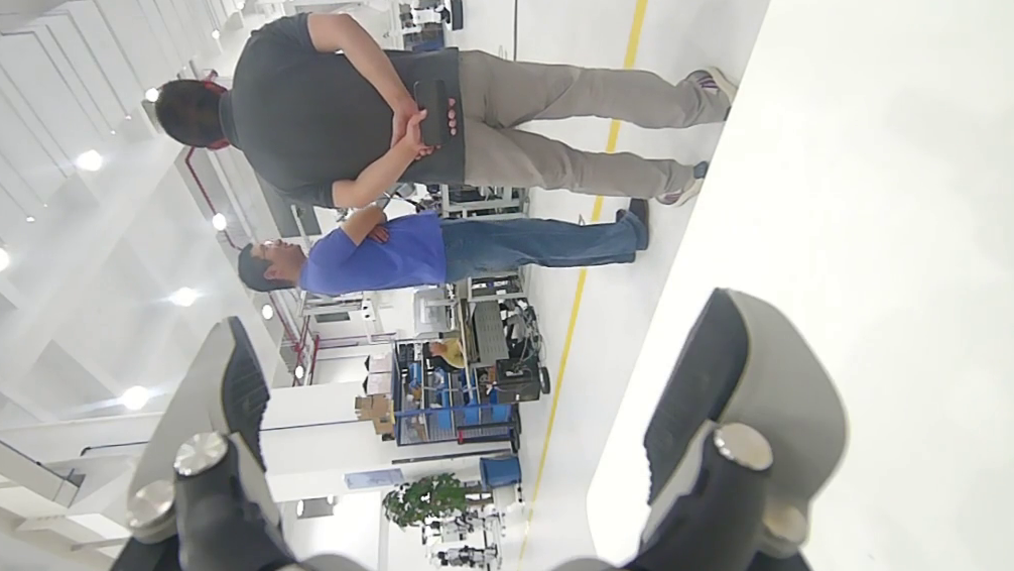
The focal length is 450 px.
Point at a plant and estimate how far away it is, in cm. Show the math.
Pixel: (437, 494)
Edge pixels: (384, 513), (465, 486)
Size in the image = √((465 − 384)² + (513 − 486)²) = 85 px
Physical size ≈ 113.6 cm
Depth = focal length × physical size ÷ size in the image = 450 × 113.6 ÷ 85 = 601.4 cm
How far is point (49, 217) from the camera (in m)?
3.409
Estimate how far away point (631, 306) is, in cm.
219.2
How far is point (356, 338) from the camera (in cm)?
636.4
